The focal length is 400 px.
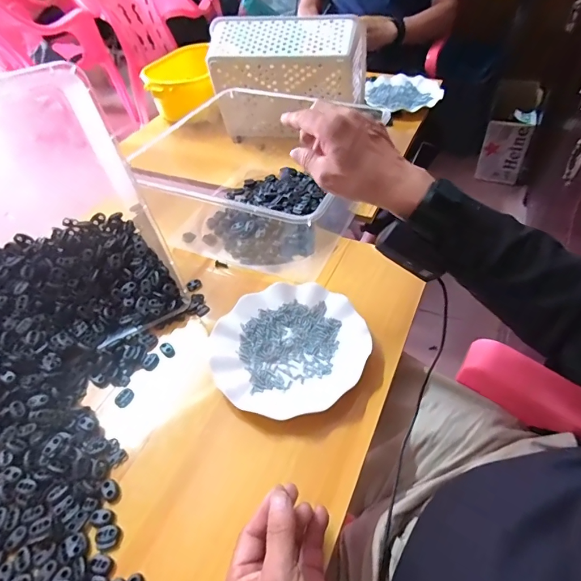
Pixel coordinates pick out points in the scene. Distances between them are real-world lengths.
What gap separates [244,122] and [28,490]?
726mm

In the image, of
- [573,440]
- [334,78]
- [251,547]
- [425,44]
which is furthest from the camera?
[425,44]

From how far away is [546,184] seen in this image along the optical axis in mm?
1487

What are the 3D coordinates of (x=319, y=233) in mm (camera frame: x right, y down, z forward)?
(49, -90, 636)

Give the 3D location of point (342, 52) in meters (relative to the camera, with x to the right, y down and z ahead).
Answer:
(0.095, -0.423, 0.707)

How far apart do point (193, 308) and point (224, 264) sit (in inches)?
3.43

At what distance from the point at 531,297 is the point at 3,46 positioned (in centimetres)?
226.6

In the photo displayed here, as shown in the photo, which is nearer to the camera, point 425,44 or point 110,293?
point 110,293

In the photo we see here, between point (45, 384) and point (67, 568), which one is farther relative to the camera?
point (45, 384)

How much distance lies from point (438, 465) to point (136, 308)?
41.6cm

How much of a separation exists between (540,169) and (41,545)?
1.714 metres

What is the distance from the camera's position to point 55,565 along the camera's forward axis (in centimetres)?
37.7

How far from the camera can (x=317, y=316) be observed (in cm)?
51.6

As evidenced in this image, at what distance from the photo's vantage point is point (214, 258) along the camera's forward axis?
2.012 ft

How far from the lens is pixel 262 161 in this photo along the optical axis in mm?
827

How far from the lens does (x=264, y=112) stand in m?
0.838

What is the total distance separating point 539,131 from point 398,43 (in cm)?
59.6

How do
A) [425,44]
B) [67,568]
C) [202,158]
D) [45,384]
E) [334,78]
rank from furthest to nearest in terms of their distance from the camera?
[425,44]
[202,158]
[334,78]
[45,384]
[67,568]

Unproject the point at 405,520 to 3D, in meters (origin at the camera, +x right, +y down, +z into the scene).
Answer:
(0.117, 0.232, 0.400)

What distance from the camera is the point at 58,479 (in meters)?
0.420

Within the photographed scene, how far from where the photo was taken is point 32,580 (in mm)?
372

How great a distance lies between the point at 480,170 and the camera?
1.545 metres

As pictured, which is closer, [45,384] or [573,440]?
[573,440]
